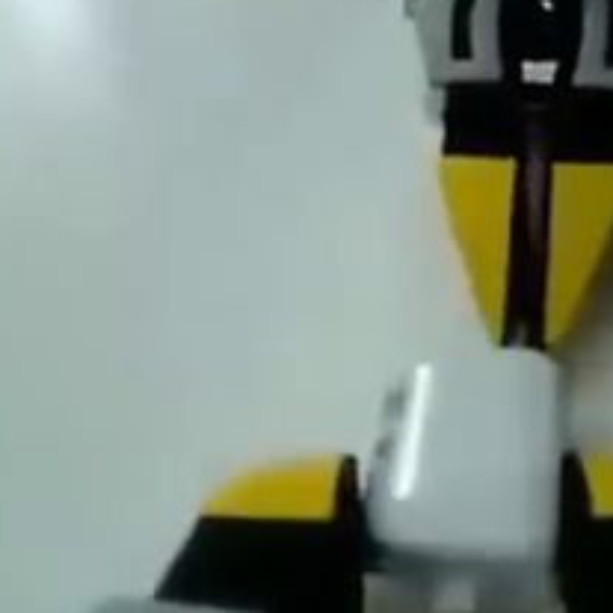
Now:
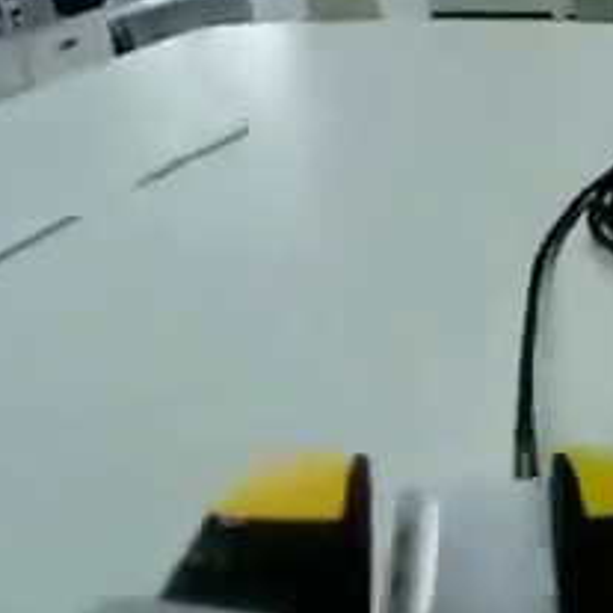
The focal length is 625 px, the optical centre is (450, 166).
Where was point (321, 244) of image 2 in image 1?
out of view
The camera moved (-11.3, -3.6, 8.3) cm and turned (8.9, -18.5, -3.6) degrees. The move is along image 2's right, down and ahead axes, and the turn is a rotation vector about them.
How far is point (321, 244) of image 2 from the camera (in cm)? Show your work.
Same point in image 1: out of view, so can't triangulate
Depth: about 30.1 cm
